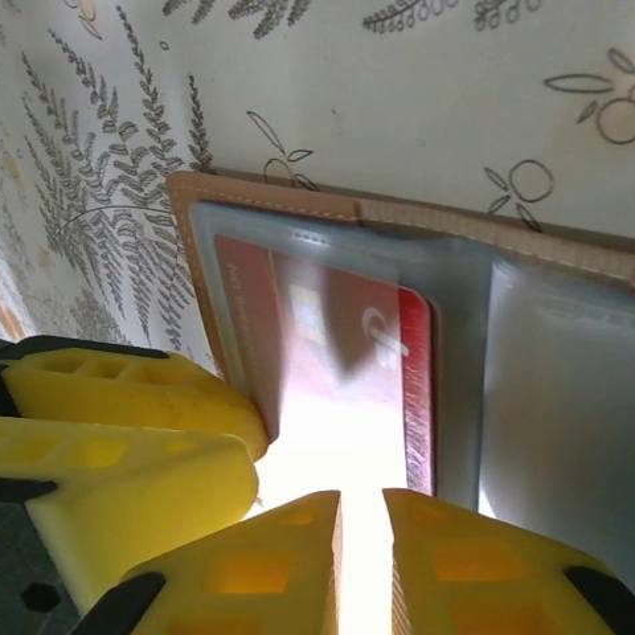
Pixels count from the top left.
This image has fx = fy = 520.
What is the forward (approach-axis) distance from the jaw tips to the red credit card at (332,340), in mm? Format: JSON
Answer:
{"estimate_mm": 22}
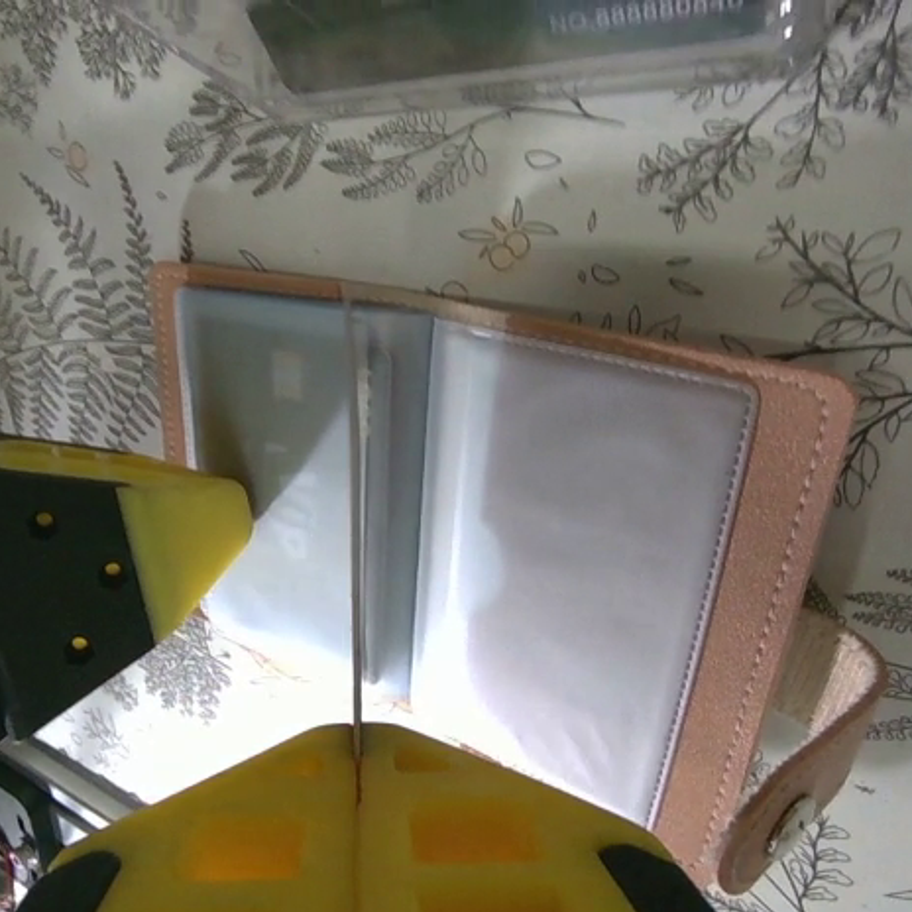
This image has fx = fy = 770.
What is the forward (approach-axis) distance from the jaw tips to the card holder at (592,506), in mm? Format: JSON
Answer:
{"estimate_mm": 53}
